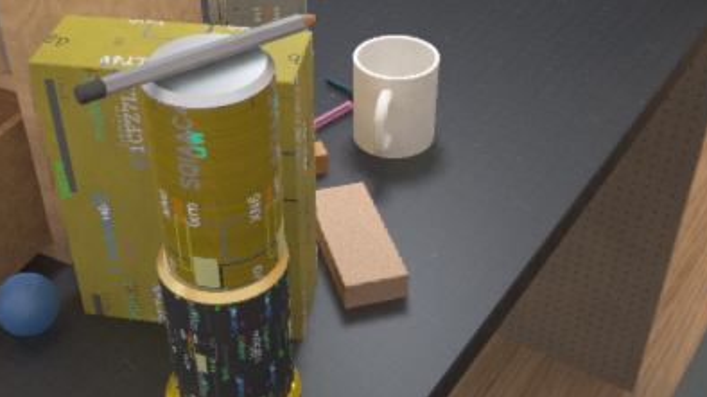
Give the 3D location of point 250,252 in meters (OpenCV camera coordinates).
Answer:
(-0.054, 0.028, 0.500)

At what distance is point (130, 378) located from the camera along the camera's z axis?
654 mm

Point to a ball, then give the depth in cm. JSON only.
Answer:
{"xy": [27, 304], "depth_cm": 65.6}

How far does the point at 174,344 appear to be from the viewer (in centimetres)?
55.2

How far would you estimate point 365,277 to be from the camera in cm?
70.1

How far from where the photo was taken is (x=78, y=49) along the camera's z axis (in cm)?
58.1

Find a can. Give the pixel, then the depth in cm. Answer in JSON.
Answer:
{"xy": [218, 166], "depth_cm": 46.0}

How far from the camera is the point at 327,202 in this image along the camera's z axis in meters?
0.769

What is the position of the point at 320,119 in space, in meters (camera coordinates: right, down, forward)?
(-0.031, -0.072, 0.883)

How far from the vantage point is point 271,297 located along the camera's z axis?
1.734ft

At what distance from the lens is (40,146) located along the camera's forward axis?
0.674m

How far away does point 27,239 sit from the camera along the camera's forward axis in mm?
719

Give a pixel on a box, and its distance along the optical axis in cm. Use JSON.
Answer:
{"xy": [357, 247], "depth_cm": 72.7}
